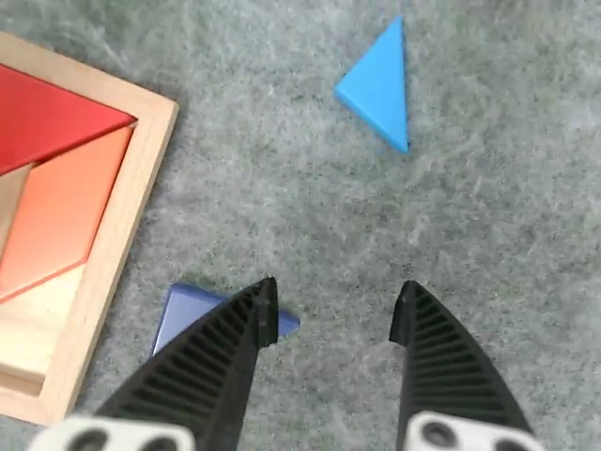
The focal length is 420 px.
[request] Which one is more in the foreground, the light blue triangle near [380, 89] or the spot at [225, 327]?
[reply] the spot at [225, 327]
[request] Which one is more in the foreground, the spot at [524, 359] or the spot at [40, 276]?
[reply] the spot at [40, 276]
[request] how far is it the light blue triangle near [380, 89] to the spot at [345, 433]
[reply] 0.133 m
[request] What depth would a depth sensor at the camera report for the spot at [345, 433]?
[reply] 0.169 m
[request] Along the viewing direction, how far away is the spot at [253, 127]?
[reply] 0.154 m
